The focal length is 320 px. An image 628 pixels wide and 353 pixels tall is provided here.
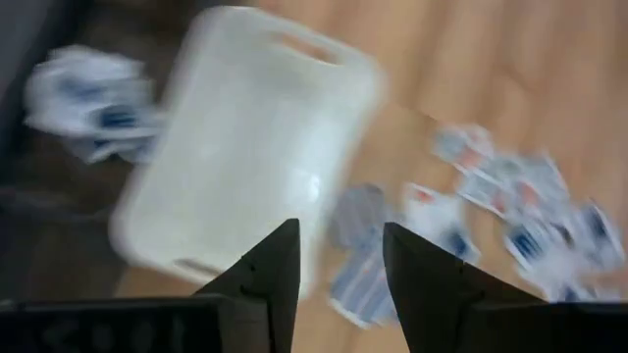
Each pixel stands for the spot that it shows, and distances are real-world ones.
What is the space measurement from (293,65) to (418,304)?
0.811ft

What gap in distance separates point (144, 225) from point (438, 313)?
0.21m

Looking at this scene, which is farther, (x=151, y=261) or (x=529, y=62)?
(x=529, y=62)

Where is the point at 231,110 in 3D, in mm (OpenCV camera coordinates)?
(-82, -66, 302)

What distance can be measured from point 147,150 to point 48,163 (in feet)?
0.29

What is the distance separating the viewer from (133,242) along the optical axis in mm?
219

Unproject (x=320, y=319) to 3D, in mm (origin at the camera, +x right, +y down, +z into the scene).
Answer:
(3, 133, 303)

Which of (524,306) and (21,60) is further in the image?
(21,60)

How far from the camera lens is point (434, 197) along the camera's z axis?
31.8 cm

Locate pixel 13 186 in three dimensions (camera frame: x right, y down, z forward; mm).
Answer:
(-244, 6, 253)

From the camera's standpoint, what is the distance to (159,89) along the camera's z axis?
0.30 m

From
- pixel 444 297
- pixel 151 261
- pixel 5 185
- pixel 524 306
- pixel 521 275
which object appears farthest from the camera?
pixel 521 275

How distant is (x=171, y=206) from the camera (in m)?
0.24

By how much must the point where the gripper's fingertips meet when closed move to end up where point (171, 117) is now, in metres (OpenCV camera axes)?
(-0.113, -0.063, 0.115)

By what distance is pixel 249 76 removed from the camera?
0.30 m

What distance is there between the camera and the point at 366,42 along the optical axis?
12.69 inches

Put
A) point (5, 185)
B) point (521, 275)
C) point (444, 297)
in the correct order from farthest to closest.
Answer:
point (521, 275) → point (5, 185) → point (444, 297)

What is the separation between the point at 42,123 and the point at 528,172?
442 millimetres

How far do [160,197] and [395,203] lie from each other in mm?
211

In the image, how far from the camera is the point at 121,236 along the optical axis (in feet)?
0.71

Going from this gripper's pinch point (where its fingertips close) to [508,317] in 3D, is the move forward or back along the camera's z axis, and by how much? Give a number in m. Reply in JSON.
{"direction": "back", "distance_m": 0.062}

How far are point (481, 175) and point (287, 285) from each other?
0.997 ft

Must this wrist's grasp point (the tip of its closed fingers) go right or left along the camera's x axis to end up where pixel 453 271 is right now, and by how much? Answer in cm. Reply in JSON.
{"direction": "right", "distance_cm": 2.1}

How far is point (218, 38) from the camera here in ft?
0.76

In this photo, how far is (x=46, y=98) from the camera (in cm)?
24.5

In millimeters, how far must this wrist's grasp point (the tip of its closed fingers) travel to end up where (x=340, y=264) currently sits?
208
